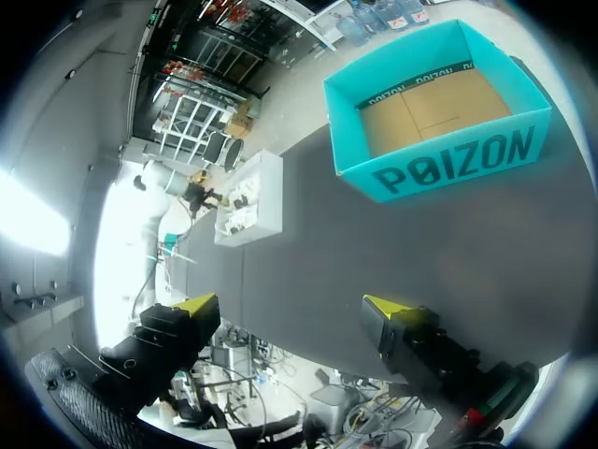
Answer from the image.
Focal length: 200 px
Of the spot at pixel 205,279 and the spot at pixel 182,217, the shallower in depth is the spot at pixel 205,279.
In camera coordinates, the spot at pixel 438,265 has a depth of 0.28 metres.
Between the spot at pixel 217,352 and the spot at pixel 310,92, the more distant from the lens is the spot at pixel 310,92.
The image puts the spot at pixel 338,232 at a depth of 0.48 metres.
